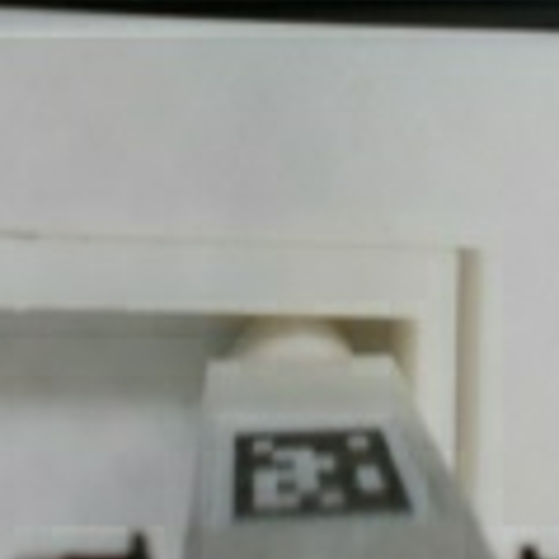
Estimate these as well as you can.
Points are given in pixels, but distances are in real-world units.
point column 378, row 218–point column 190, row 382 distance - 1.9 inches
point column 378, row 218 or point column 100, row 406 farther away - point column 100, row 406
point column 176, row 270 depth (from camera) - 4.8 inches
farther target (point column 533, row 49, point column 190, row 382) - point column 190, row 382
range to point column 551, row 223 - 4.8 inches
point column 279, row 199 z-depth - 4.8 inches
